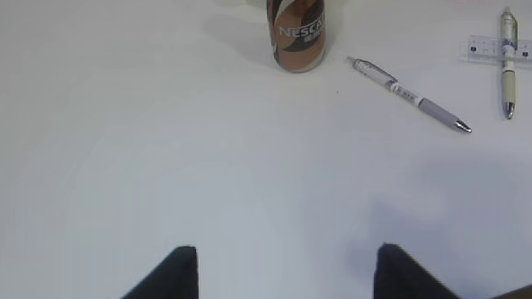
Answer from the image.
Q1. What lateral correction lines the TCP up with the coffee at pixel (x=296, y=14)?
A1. 0.013 m to the right

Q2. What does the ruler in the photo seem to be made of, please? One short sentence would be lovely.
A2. The ruler seems to be made of clear plastic.

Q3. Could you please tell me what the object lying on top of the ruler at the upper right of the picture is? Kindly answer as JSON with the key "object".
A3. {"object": "pen"}

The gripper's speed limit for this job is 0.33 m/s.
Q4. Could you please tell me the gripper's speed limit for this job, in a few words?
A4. 0.33 m/s

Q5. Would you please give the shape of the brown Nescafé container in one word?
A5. Cylindrical

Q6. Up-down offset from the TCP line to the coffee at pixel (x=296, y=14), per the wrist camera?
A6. 0.052 m up

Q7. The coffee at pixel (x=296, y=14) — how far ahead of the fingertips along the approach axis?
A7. 0.334 m

